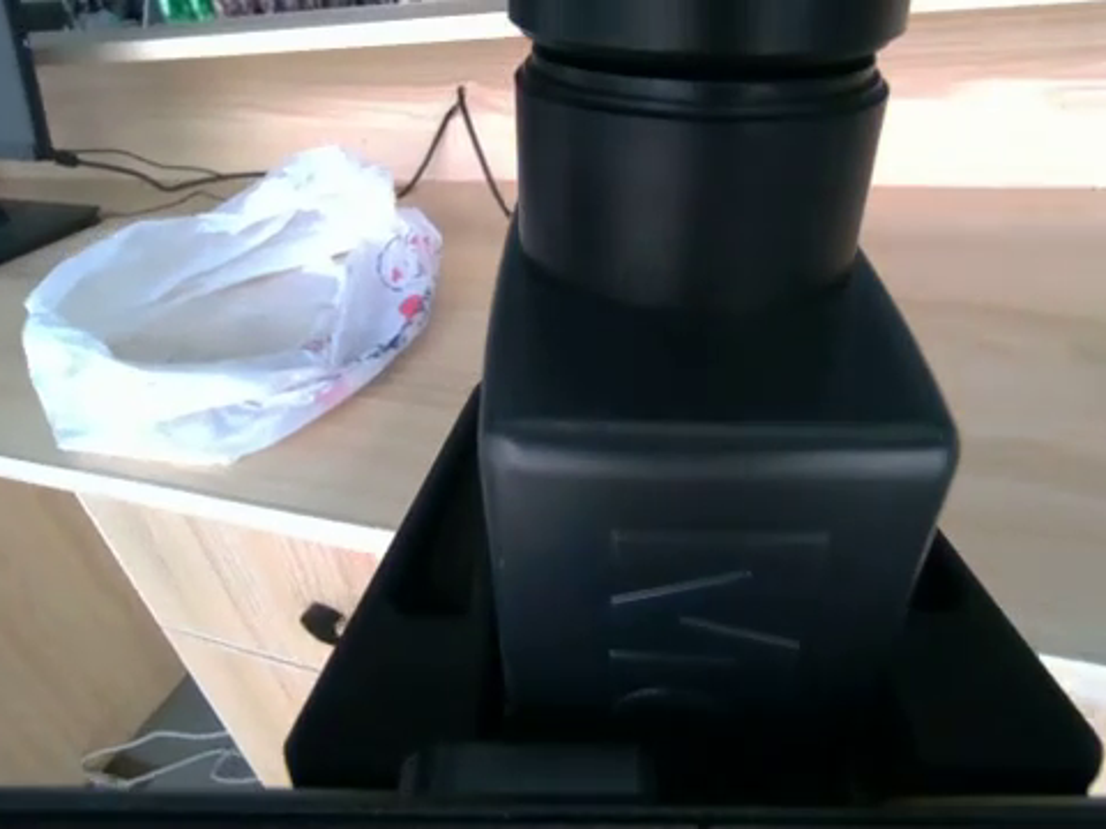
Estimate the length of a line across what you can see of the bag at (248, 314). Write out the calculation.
Real size ≈ 30.1 cm
Endpoints: (42, 401), (439, 235)
Size in pixels = √((439 - 42)² + (401 - 235)²) = 430 px
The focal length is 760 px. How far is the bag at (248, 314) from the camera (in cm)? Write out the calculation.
Depth = focal length · real size / size in pixels = 760 · 30.1 / 430 = 53.2 cm
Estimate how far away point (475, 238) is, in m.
0.69
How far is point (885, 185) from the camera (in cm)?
68.8
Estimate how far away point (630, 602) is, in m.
0.07
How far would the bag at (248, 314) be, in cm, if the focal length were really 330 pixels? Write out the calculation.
Depth = focal length · real size / size in pixels = 330 · 30.1 / 430 = 23.1 cm
